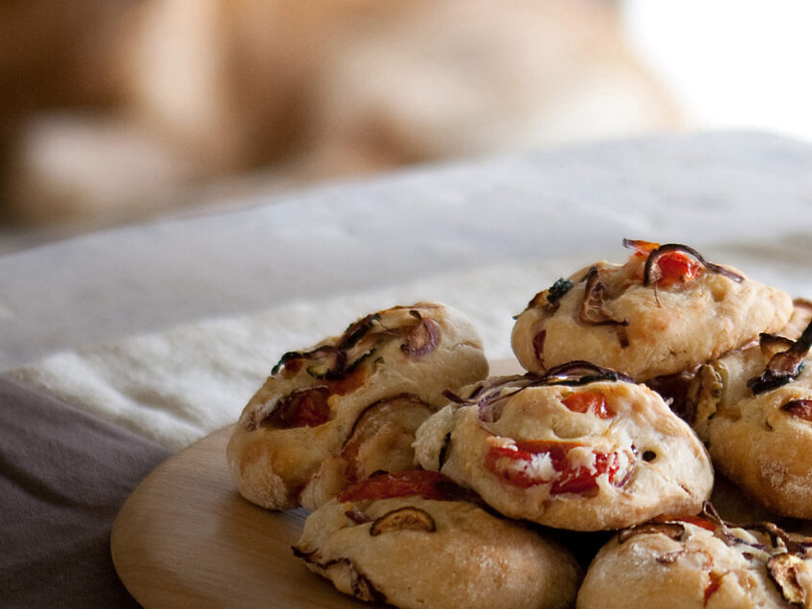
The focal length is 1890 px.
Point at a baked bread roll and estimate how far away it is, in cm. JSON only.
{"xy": [569, 451], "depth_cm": 44.3}
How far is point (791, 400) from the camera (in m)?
0.469
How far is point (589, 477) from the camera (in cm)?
43.9
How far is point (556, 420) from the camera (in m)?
0.451
